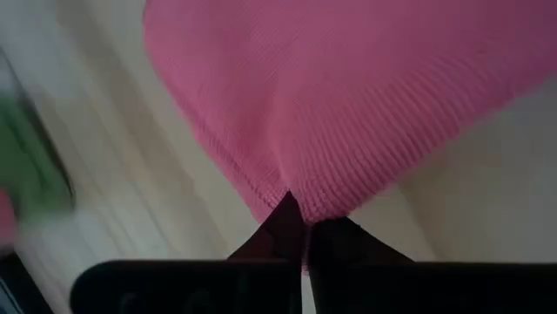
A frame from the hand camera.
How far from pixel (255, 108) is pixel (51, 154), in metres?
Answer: 0.205 m.
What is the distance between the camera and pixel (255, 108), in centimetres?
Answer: 14.0 cm.
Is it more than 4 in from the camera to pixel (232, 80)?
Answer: Yes.
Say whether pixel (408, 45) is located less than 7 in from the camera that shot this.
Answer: Yes.
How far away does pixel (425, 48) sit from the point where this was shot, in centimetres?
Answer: 10.7 cm.
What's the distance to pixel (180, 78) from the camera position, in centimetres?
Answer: 15.3 cm.
